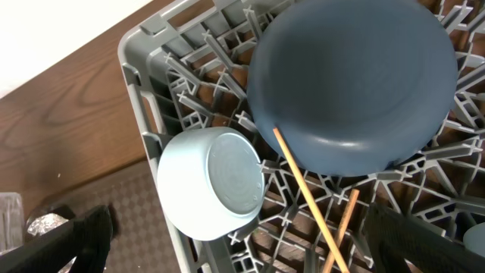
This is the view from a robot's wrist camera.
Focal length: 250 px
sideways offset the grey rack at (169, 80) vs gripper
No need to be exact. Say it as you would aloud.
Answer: four inches to the left
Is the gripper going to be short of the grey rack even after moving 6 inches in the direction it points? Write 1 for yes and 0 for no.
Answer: 1
